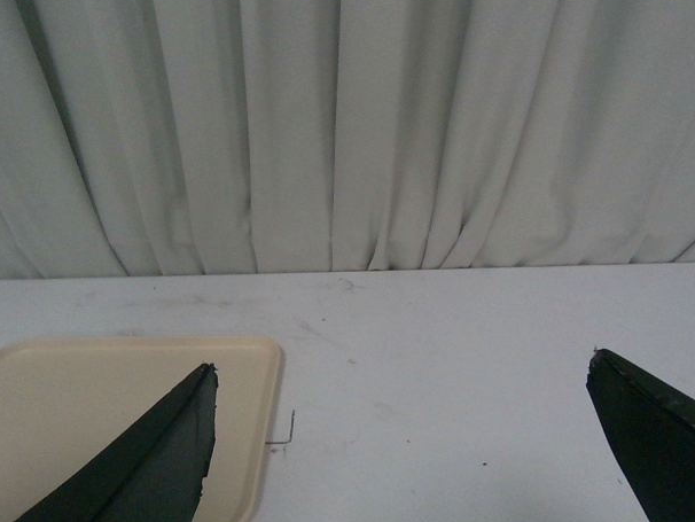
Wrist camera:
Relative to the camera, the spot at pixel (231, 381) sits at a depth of 44.8 centimeters.
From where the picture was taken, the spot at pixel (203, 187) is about 52.2 centimeters away.
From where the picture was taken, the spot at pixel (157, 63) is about 45.6 centimeters away.
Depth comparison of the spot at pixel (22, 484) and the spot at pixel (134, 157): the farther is the spot at pixel (134, 157).
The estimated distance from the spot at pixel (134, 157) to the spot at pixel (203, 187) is 7.7 centimeters.
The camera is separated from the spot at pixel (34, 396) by 43.0 centimeters.
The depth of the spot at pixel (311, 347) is 49.4 centimeters.
